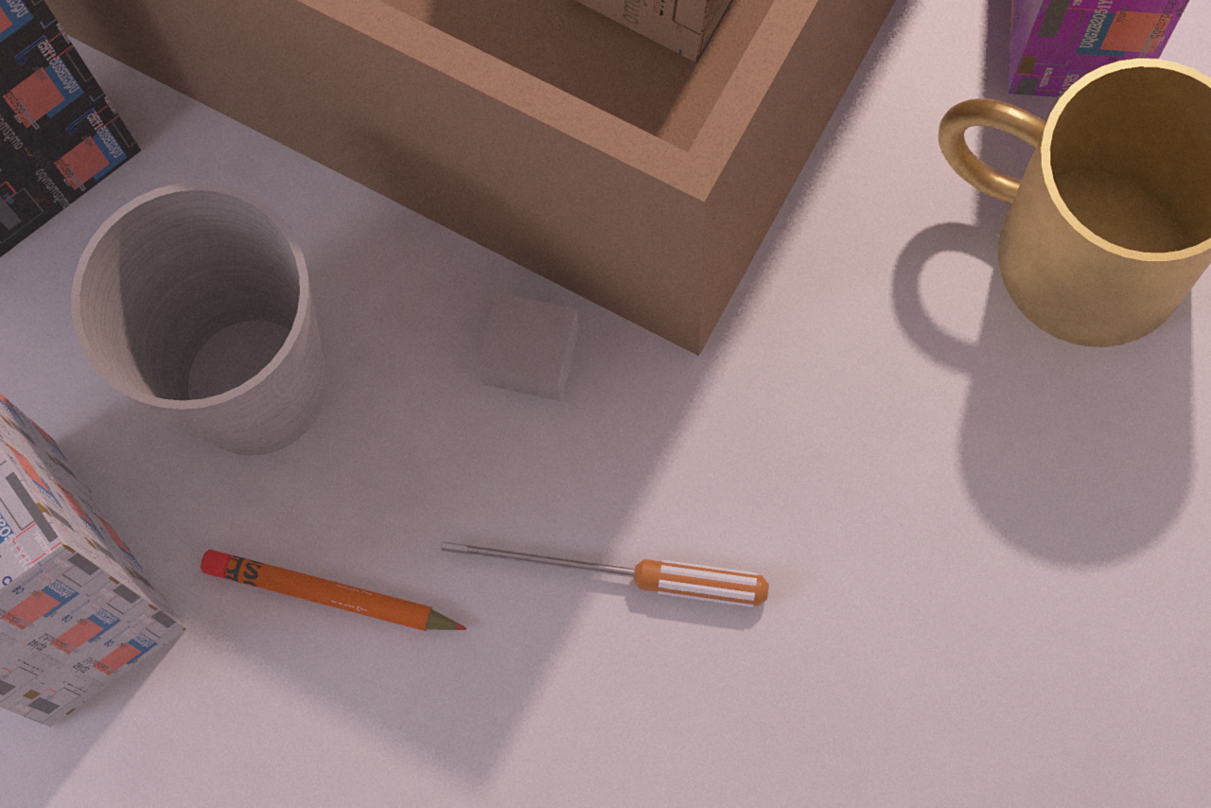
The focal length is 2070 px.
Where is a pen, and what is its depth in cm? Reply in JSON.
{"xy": [325, 591], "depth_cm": 79.1}
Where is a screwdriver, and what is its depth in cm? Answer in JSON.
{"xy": [653, 575], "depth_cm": 78.6}
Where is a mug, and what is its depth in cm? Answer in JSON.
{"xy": [1113, 186], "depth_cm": 83.0}
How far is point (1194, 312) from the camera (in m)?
0.82
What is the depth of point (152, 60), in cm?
83.6
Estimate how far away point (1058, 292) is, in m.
0.78
